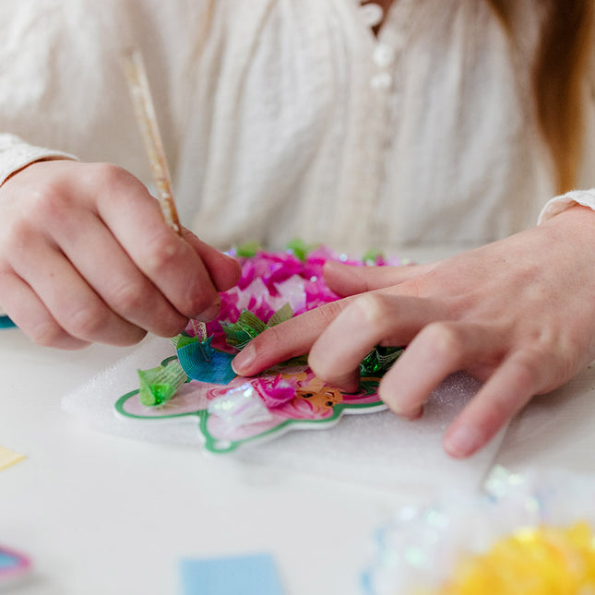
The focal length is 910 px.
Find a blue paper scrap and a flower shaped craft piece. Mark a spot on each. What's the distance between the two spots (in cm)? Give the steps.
Blue paper scrap: pixel (205, 367), depth ≈ 37.8 cm
Flower shaped craft piece: pixel (277, 384), depth ≈ 35.9 cm
Difference in the image plane ≈ 3.1 cm
Depth difference = 37.8 - 35.9 = 1.9 cm
Total distance = √(difference in the image plane² + depth difference²) = √(3.1² + 1.9²) = 3.6 cm
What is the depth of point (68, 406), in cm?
35.6
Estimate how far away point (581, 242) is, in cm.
41.3
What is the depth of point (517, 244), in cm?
41.4
